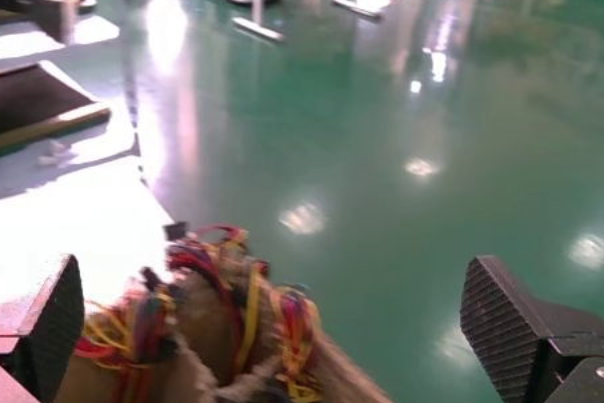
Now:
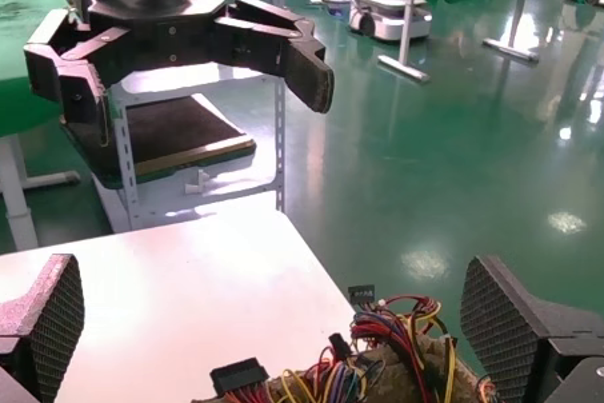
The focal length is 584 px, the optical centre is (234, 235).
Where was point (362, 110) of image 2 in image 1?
[224, 72]
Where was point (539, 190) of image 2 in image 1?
[396, 140]
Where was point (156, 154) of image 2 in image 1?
[5, 128]
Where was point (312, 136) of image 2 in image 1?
[180, 103]
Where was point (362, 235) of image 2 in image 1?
[229, 194]
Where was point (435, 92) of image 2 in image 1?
[292, 52]
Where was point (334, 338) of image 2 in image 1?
[144, 271]
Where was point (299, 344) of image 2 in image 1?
hidden
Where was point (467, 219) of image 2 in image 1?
[326, 170]
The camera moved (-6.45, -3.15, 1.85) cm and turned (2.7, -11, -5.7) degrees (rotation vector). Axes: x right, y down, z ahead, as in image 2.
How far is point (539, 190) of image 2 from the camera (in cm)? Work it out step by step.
In image 1: (396, 140)
Lens distortion: small
Corrected for the turn = (396, 140) rotated by (-2.7, 11, 5.7) degrees = (532, 185)
Shift in x = 532 - 539 = -7 px, too small to triangulate
Depth by eye ≈ 246.8 cm
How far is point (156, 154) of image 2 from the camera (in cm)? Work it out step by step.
In image 1: (5, 128)
Lens distortion: small
Corrected for the turn = (5, 128) rotated by (-2.7, 11, 5.7) degrees = (137, 146)
Shift in x = 137 - 156 = -19 px
Pixels from centre = 137 - 234 = -97 px
Depth = (focal length × move right - pixels from centre × move ahead) / shift = (584 × (-6.45) - (-97) × 1.85) / (-19) = (-3766.8 - (-179.45)) / (-19) = -3587.35 / (-19) = 188.8 cm
